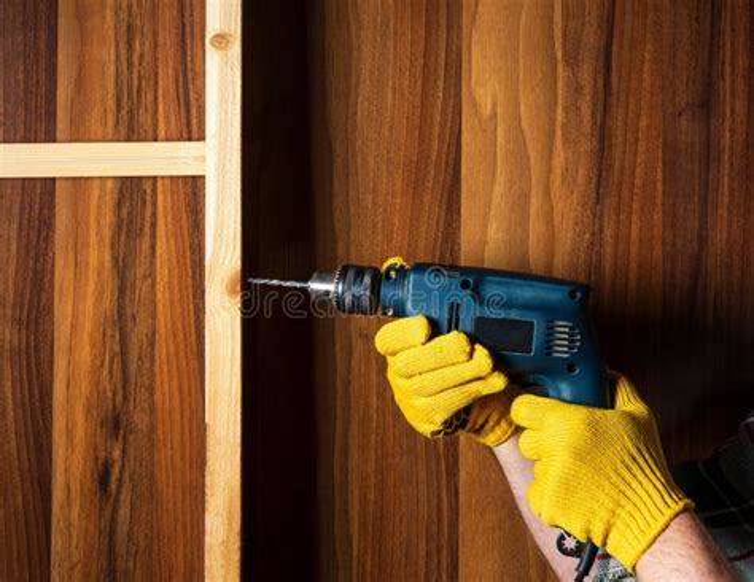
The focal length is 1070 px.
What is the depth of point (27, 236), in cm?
105.1
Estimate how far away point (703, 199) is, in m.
1.06
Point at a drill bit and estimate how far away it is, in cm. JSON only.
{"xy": [279, 283], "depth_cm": 91.7}
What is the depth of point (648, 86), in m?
1.06
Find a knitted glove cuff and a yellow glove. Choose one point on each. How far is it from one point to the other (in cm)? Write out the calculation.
Knitted glove cuff: pixel (648, 520), depth ≈ 86.7 cm
Yellow glove: pixel (600, 471), depth ≈ 88.6 cm
Difference in the image plane ≈ 5.1 cm
Depth difference = 88.6 − 86.7 = 1.9 cm
Total distance = √(difference in the image plane² + depth difference²) = √(5.1² + 1.9²) = 5.4 cm
